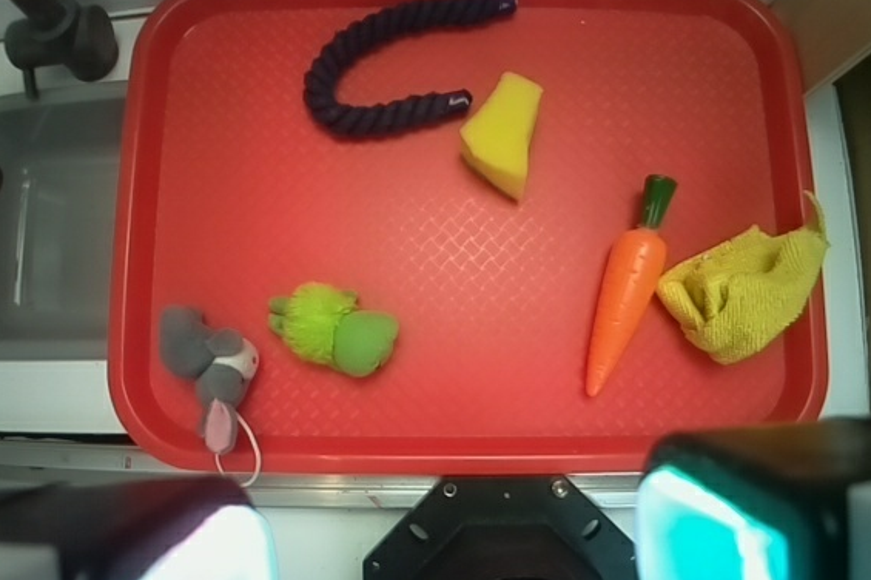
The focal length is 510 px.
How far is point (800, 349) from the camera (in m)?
0.292
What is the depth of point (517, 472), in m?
0.276
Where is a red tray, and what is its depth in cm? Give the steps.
Pixel: (455, 438)
Endpoints: (117, 220), (800, 220)
Size in the image = 800 − 117 = 683 px
Real size ≈ 40.2 cm
Depth = focal length × real size ÷ size in the image = 510 × 40.2 ÷ 683 = 30.0 cm
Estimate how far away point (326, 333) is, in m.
0.266
